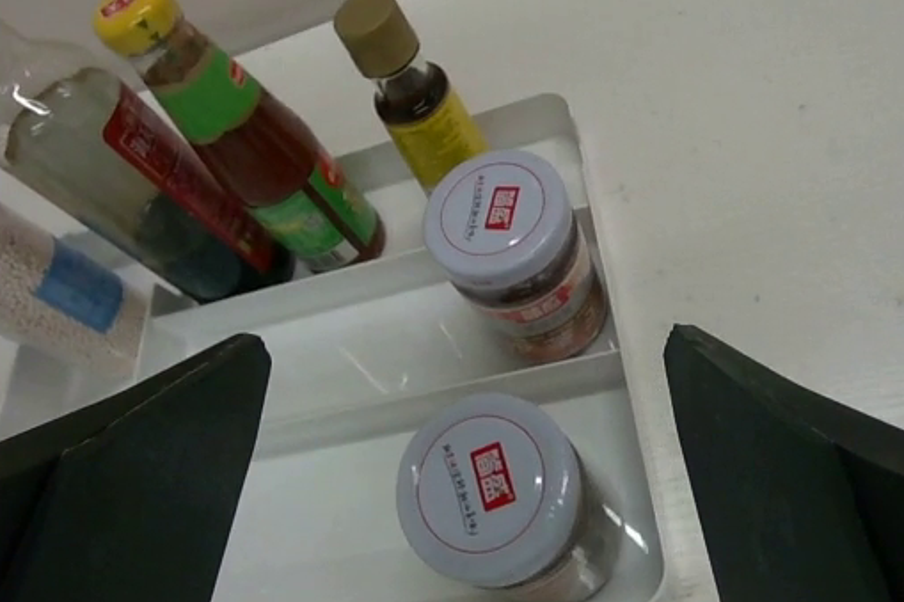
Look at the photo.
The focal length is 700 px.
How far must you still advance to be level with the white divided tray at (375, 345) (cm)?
12.9
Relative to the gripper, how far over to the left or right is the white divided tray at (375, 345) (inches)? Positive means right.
-2.2
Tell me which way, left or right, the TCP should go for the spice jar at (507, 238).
right
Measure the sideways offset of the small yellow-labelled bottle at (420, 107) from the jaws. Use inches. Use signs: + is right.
-0.9
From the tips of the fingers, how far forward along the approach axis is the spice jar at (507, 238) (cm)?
10.0
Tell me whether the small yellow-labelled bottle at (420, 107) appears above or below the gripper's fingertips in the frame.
above
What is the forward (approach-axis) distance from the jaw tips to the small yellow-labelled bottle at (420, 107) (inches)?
6.7
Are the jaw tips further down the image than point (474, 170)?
yes
